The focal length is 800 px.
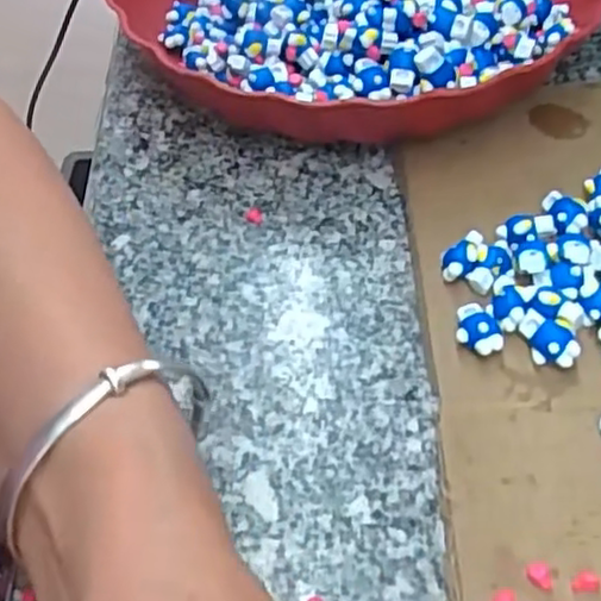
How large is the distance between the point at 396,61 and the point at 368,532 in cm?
18.2

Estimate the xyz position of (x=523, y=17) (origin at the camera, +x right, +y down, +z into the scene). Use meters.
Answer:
(0.101, -0.128, 0.356)

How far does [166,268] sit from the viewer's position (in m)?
0.33

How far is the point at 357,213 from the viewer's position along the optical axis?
1.129 ft

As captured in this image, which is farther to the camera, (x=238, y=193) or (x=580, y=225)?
(x=238, y=193)

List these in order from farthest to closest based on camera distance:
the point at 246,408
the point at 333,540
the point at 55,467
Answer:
the point at 246,408 → the point at 333,540 → the point at 55,467

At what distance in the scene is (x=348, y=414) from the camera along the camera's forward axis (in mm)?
292

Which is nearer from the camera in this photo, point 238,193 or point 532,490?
point 532,490

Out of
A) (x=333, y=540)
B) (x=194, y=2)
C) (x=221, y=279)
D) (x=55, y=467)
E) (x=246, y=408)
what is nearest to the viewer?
(x=55, y=467)

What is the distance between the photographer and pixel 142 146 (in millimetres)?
372

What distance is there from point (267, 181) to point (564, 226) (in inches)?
5.03

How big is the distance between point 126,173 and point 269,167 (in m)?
0.07

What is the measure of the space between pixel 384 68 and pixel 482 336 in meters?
0.12

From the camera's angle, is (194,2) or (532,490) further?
(194,2)

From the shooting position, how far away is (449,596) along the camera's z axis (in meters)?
0.25

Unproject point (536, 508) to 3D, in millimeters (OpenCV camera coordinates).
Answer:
(75, 66, 267)

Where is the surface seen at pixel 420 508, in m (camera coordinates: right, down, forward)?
(0.039, 0.067, 0.271)

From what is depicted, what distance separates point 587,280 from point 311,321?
105 mm

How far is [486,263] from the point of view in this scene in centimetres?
30.9

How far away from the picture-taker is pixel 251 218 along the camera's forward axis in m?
0.34

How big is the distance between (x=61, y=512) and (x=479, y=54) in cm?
25.6

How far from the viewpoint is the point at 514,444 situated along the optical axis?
0.28 m

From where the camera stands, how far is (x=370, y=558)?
26.3 centimetres
